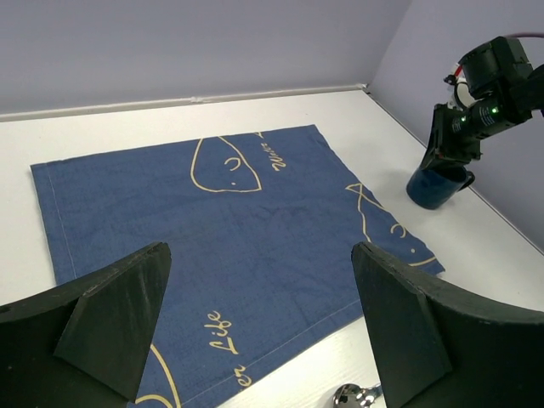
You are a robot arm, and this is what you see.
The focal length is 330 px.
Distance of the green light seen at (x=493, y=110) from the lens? Roughly 477 mm.
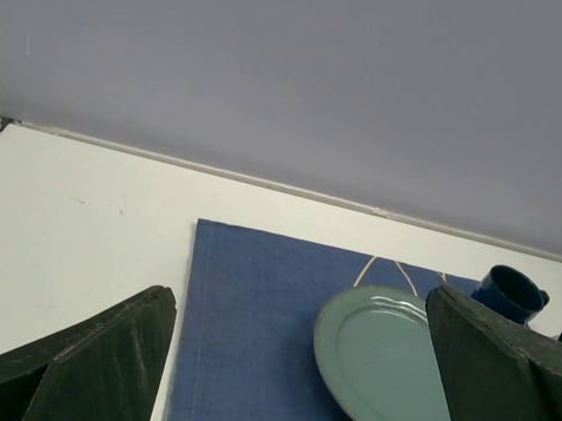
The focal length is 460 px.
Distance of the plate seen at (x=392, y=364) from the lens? Roughly 546 mm.
